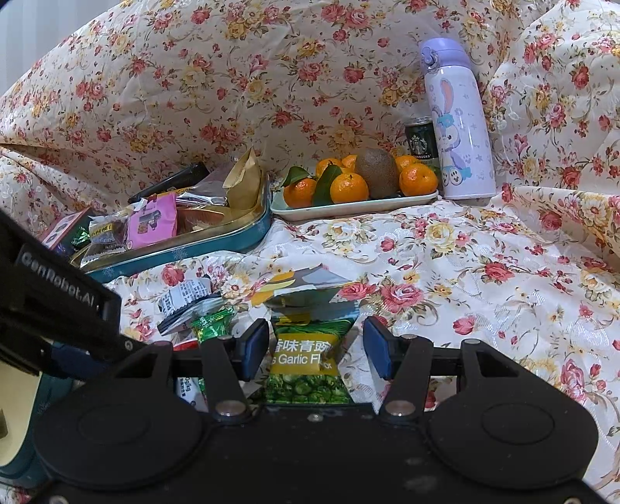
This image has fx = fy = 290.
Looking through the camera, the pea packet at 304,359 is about 116 mm away.
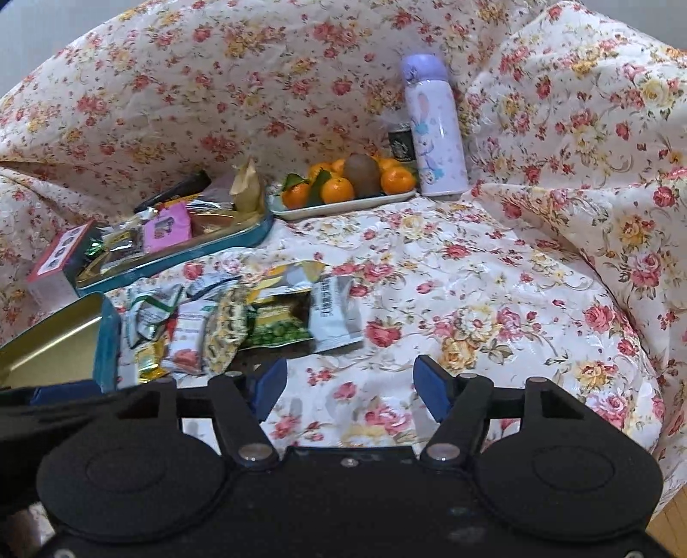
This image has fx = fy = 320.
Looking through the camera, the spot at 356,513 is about 41 mm away.
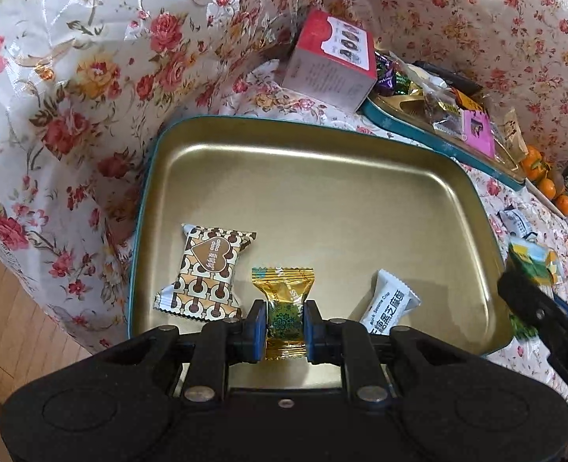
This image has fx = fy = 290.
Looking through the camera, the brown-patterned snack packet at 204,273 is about 166 mm away.
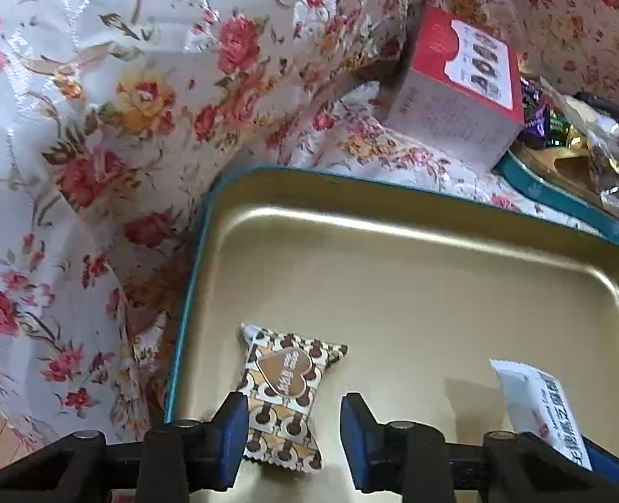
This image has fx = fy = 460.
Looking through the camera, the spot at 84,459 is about 76 mm away.
